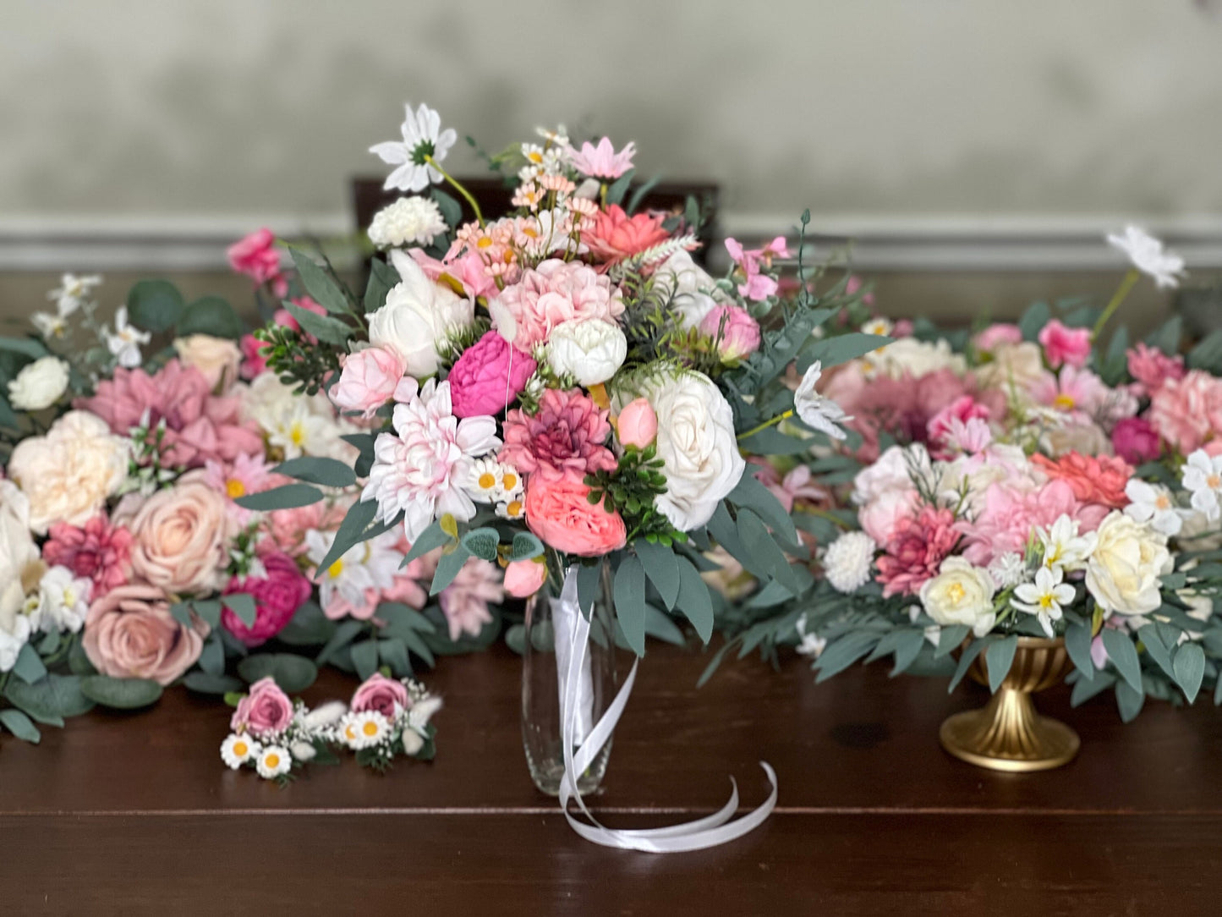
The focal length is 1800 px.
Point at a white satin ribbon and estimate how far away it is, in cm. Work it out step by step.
Location: (601, 735)
Edge pixels: (552, 603), (694, 848)
Size in pixels = sqrt((694 - 552)^2 + (848 - 603)^2) = 283 px
Real size: about 19.6 cm
Depth = focal length * real size / size in pixels = 1800 * 19.6 / 283 = 124.7 cm
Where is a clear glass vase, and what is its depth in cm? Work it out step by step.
Location: (554, 675)
Edge pixels: (556, 795), (573, 568)
Size in pixels = sqrt((573 - 556)^2 + (795 - 568)^2) = 228 px
Real size: about 16.2 cm
Depth = focal length * real size / size in pixels = 1800 * 16.2 / 228 = 127.9 cm
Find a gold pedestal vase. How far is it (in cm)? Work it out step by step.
Location: (1015, 716)
Edge pixels: (983, 766), (1062, 639)
Size in pixels = sqrt((1062 - 983)^2 + (766 - 639)^2) = 150 px
Real size: about 11.1 cm
Depth = focal length * real size / size in pixels = 1800 * 11.1 / 150 = 133.2 cm
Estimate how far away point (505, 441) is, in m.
1.136
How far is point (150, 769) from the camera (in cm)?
130.6
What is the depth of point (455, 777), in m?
1.294
